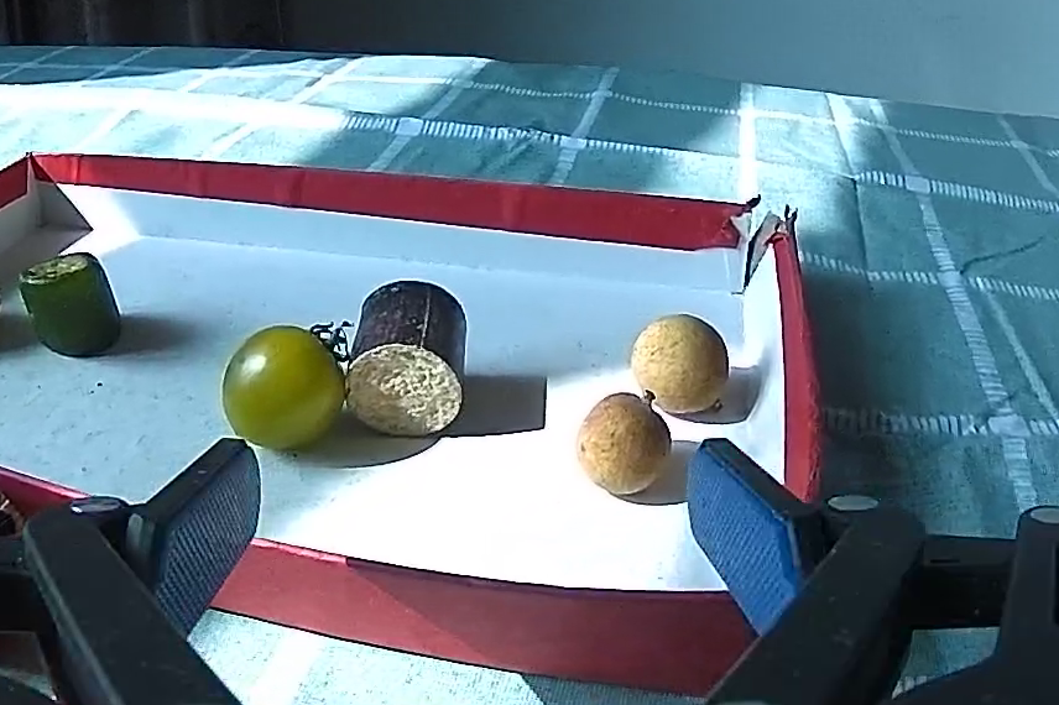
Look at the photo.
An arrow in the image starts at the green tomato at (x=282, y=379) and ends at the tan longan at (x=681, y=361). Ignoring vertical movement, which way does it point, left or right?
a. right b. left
a.
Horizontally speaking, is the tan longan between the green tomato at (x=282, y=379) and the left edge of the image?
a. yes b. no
b.
